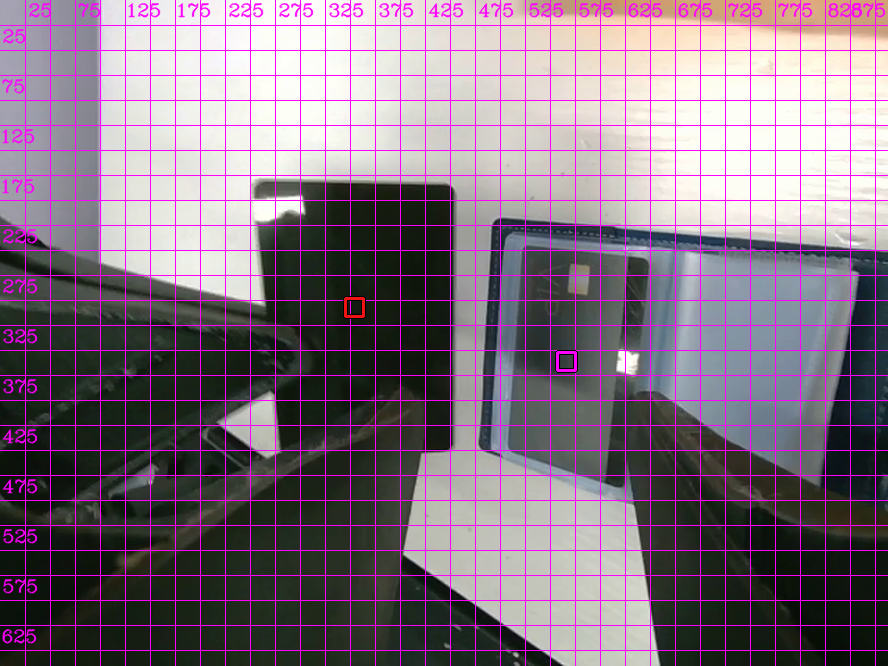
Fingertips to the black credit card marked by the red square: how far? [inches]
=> It's 2.4 inches.
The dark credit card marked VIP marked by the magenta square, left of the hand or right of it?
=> Right, no doubt.
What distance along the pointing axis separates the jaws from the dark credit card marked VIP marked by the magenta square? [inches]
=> Still 2.3 inches.
